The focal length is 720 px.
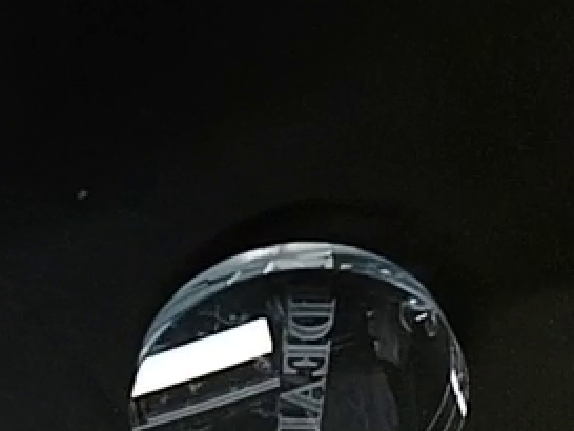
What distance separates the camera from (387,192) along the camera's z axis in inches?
4.55

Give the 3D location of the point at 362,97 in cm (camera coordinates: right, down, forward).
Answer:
(1.2, -1.8, 10.9)

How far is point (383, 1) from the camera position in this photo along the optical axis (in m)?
0.10

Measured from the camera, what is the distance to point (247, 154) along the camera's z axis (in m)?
0.11

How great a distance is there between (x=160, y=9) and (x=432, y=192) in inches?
2.05

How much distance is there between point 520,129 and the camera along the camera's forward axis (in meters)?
0.11

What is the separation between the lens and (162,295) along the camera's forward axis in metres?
0.12

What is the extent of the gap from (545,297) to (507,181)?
2.5cm

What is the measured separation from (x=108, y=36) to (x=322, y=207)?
0.04 metres

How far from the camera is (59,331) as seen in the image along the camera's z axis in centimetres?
12.0

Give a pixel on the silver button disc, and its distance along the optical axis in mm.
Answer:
(301, 385), 128 mm

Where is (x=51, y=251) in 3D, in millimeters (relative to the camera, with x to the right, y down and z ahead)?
(-39, 6, 114)

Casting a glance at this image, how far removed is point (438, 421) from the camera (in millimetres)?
133

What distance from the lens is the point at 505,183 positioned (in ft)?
0.38

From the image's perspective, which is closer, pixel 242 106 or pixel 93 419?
pixel 242 106

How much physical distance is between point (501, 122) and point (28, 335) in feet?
0.29
